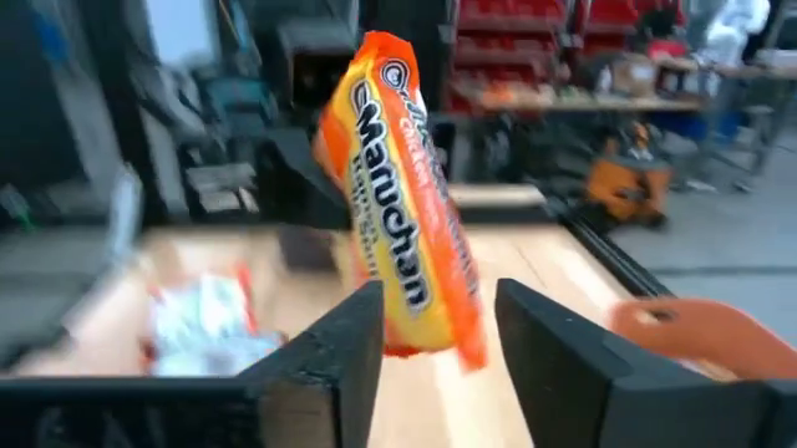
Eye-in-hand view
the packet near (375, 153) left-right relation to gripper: Left
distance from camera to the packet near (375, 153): 164 millimeters
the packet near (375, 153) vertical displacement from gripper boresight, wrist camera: Up by 26 millimeters
